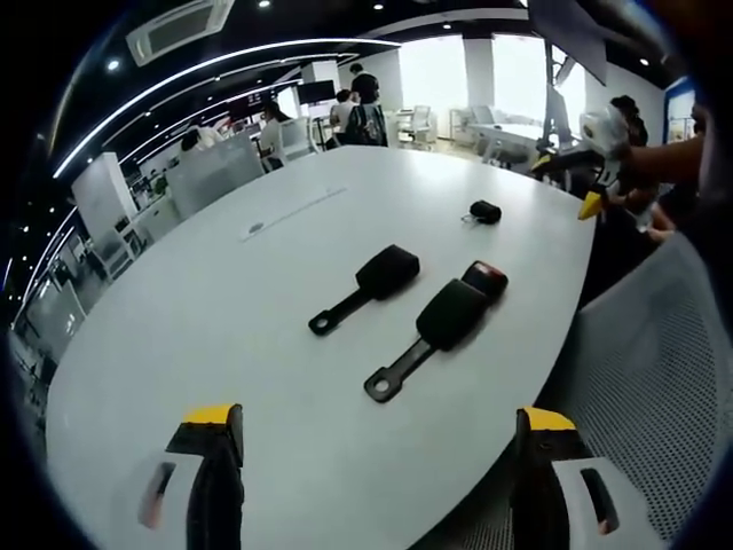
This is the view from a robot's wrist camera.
camera range to pixel (x=499, y=369) = 0.213 m
depth at pixel (x=277, y=190) = 0.649 m
dist pixel (x=277, y=190) to pixel (x=499, y=369) = 0.720 m
pixel (x=347, y=454) to pixel (x=356, y=360) dist = 0.097 m
camera range to pixel (x=347, y=454) = 0.177 m
pixel (x=488, y=229) depth (from camera) = 0.379 m
far object pixel (x=219, y=322) vs pixel (x=308, y=425) = pixel (x=219, y=322)
pixel (x=356, y=360) depth = 0.243 m
